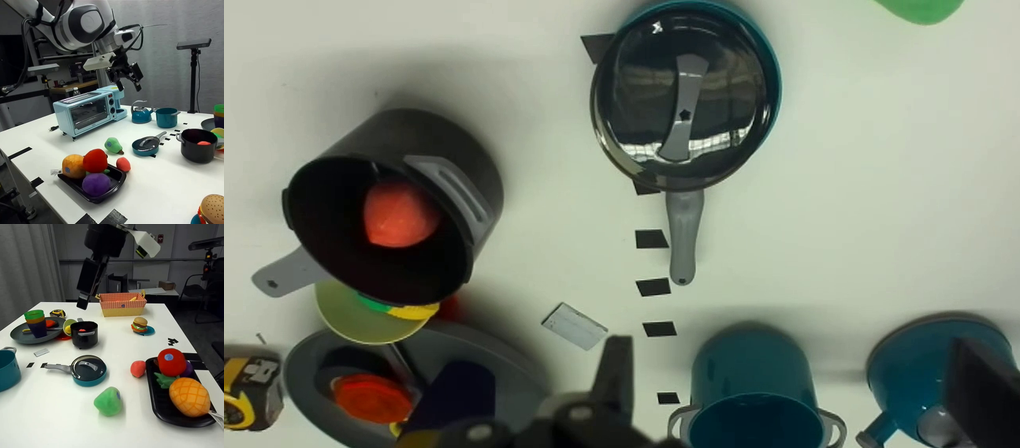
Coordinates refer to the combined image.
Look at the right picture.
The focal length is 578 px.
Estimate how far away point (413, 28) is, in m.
0.362
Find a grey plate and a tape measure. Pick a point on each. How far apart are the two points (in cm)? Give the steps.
Grey plate: pixel (514, 377), depth ≈ 54.6 cm
Tape measure: pixel (233, 392), depth ≈ 52.7 cm
Difference in the image plane ≈ 25.0 cm
Depth difference = 54.6 - 52.7 = 1.9 cm
Distance = √(difference in the image plane² + depth difference²) = √(25.0² + 1.9²) = 25.1 cm
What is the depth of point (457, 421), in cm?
49.1
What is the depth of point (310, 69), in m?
0.381
